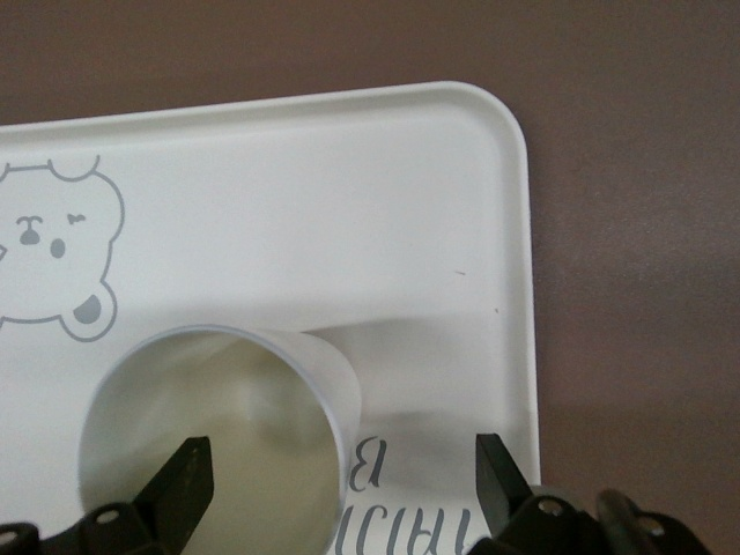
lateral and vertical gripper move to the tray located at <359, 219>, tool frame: 0.5 cm to the right; 8.2 cm up
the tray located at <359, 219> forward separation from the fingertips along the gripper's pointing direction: 4.1 cm
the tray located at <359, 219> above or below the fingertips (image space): above
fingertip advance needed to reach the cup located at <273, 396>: 3.4 cm
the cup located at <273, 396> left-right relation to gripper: left
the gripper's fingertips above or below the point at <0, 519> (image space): above
